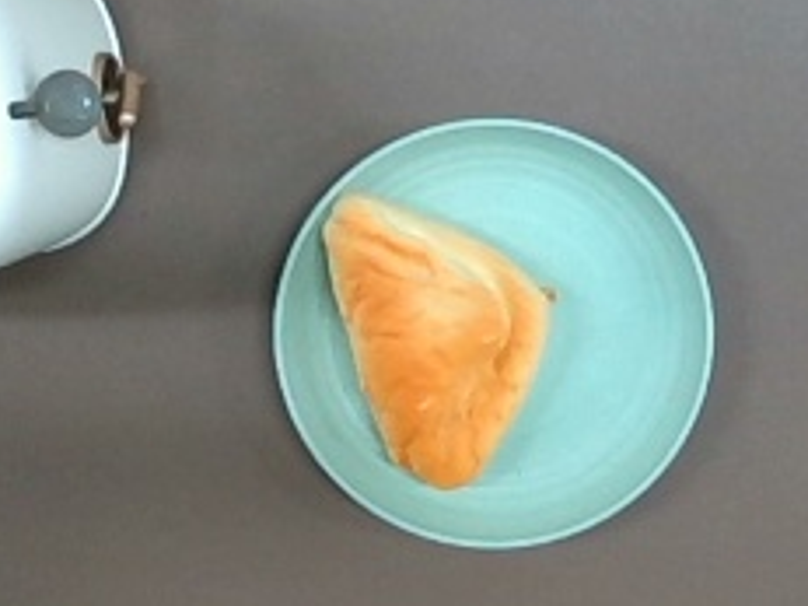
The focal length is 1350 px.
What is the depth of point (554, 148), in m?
0.611
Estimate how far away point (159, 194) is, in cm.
62.7
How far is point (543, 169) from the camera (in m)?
0.615
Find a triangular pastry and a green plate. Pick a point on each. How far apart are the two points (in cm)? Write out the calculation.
Triangular pastry: pixel (449, 317), depth ≈ 58.6 cm
Green plate: pixel (610, 411), depth ≈ 63.6 cm
Gap in the image plane ≈ 8.7 cm
Depth gap = 63.6 - 58.6 = 5.0 cm
Total distance = √(gap in the image plane² + depth gap²) = √(8.7² + 5.0²) = 10.0 cm
